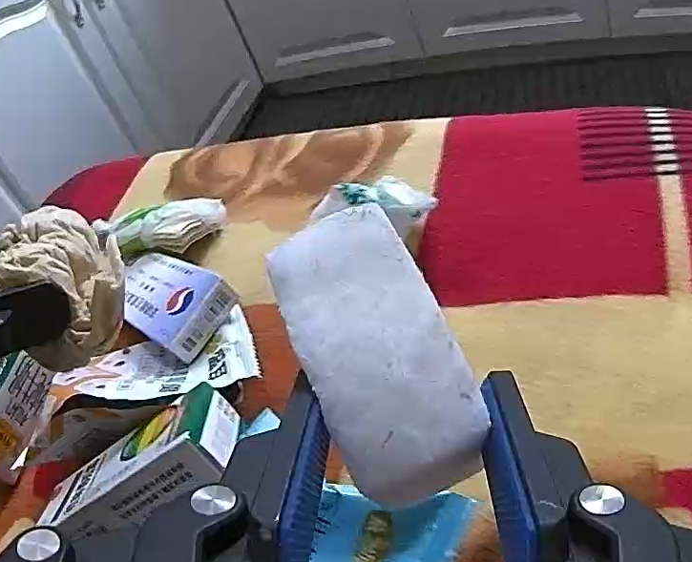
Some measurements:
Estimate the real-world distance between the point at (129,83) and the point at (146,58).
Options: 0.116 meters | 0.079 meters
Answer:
0.079 meters
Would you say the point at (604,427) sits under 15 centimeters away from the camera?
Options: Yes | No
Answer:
No
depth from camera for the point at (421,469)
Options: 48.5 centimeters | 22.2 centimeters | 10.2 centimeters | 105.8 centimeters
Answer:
10.2 centimeters
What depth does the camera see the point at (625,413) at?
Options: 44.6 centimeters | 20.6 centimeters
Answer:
20.6 centimeters
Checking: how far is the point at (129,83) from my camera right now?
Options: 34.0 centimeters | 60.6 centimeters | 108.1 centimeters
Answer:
108.1 centimeters
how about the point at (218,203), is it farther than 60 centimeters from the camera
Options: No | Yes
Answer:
No
